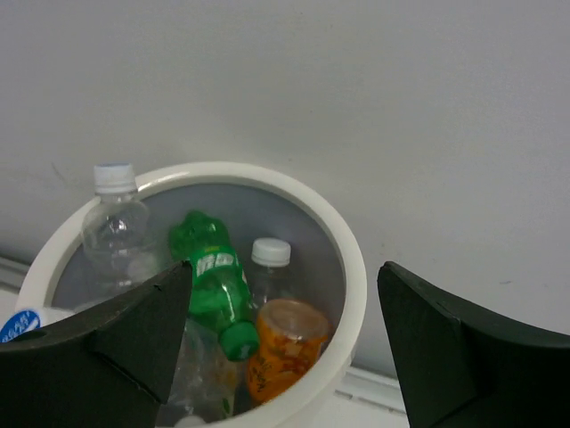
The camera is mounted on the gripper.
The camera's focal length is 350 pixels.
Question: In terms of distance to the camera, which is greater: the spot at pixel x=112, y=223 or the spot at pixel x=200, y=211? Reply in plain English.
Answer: In terms of distance to the camera, between the spot at pixel x=112, y=223 and the spot at pixel x=200, y=211 the larger belongs to the spot at pixel x=200, y=211.

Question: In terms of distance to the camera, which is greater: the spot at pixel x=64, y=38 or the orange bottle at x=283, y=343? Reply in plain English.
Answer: In terms of distance to the camera, between the spot at pixel x=64, y=38 and the orange bottle at x=283, y=343 the larger belongs to the spot at pixel x=64, y=38.

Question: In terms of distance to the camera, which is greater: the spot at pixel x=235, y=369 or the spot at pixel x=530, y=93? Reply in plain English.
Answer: In terms of distance to the camera, between the spot at pixel x=235, y=369 and the spot at pixel x=530, y=93 the larger belongs to the spot at pixel x=235, y=369.

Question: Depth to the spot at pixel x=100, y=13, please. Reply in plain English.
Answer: From the lens, the spot at pixel x=100, y=13 is about 0.307 m away.

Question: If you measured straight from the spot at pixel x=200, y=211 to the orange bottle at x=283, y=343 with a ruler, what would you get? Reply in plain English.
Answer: Straight-line distance, the spot at pixel x=200, y=211 to the orange bottle at x=283, y=343: 0.165 m.

